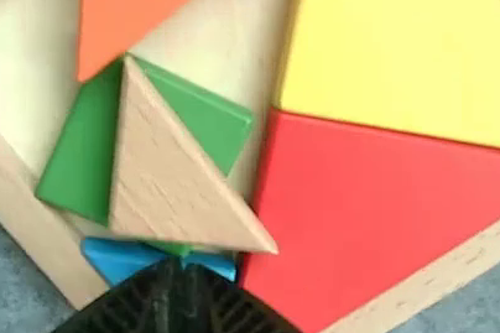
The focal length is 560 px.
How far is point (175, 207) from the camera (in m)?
0.107
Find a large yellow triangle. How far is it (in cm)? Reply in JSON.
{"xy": [413, 21], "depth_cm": 11.1}
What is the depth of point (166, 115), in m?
0.103
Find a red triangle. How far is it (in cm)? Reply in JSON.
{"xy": [379, 220], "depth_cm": 12.0}
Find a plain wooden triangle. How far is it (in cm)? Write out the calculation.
Location: (168, 183)
Edge pixels: (109, 228), (206, 152)
Apparent size = √((206 - 109)² + (228 - 152)²) = 123 px
Real size ≈ 2.4 cm
Depth = focal length × real size / apparent size = 560 × 2.4 / 123 = 10.9 cm
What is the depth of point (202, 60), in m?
0.118
